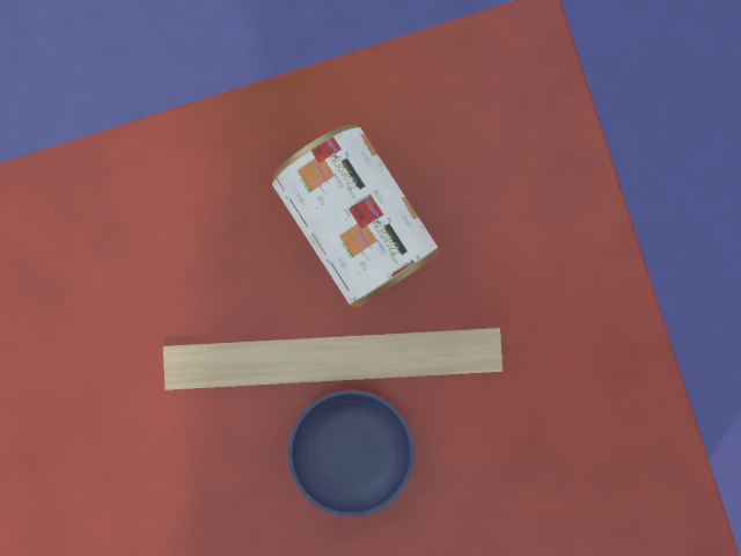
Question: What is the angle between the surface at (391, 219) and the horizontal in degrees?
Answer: 31 degrees.

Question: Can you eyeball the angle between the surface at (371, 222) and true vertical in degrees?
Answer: 82 degrees.

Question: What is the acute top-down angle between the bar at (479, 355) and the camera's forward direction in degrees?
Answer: 88 degrees.

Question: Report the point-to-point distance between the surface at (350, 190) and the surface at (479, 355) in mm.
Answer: 165 mm.

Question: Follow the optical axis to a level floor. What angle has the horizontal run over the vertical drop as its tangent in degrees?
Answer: 1 degree.

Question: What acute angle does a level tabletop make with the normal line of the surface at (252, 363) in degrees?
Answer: 90 degrees.

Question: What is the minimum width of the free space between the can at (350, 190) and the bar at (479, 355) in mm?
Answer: 29 mm.

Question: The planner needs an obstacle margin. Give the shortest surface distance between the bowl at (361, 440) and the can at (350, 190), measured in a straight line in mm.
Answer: 61 mm.

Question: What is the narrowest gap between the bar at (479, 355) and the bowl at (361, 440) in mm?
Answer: 14 mm.

